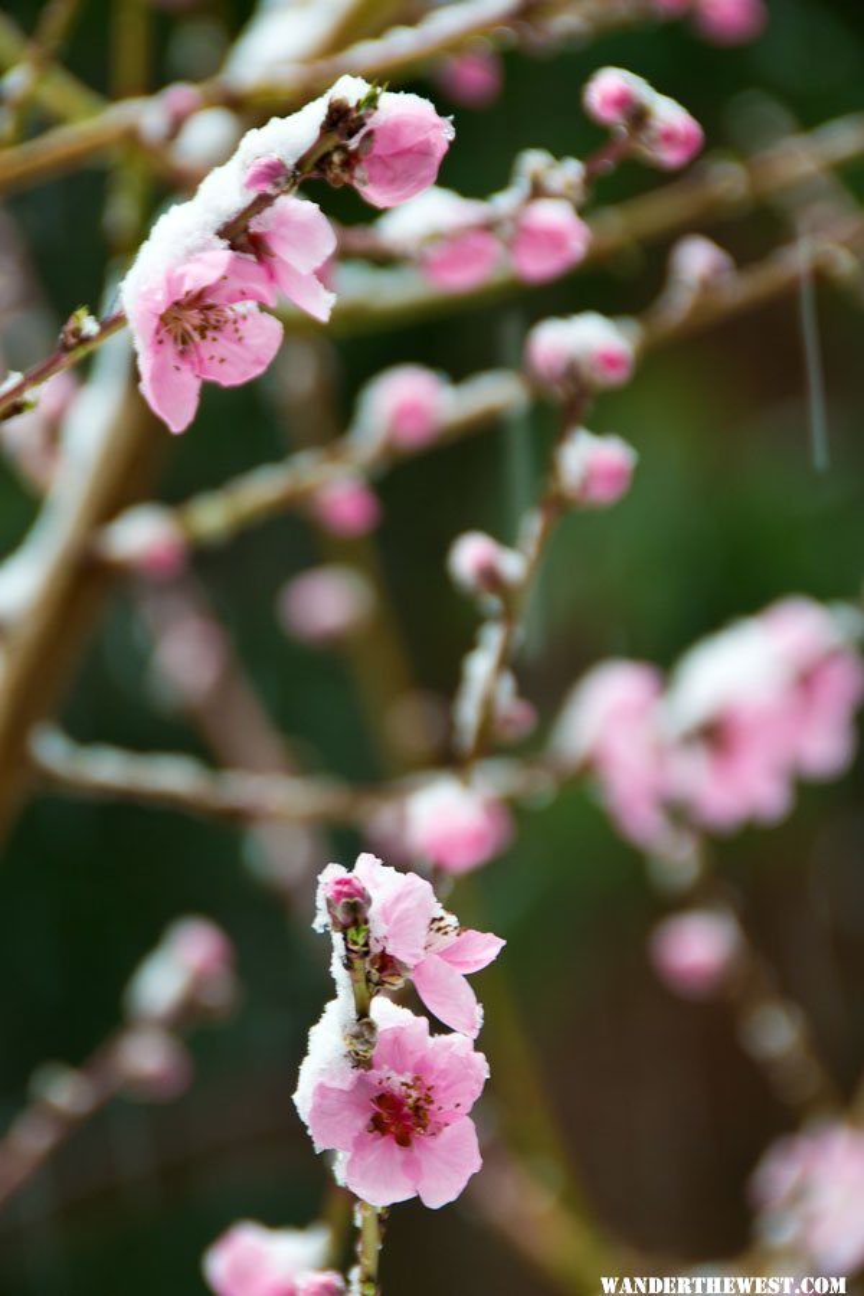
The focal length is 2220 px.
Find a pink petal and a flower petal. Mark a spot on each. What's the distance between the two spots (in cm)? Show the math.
Pink petal: at (406, 919), depth ≈ 34.2 cm
Flower petal: at (447, 1162), depth ≈ 35.9 cm
Difference across the image ≈ 4.2 cm
Depth difference = 35.9 - 34.2 = 1.7 cm
Total distance = sqrt(difference across the image^2 + depth difference^2) = sqrt(4.2^2 + 1.7^2) = 4.5 cm
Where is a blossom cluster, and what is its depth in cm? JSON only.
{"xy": [267, 238], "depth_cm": 36.7}
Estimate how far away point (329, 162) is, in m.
0.362
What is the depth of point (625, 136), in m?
0.452
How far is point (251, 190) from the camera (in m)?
0.358
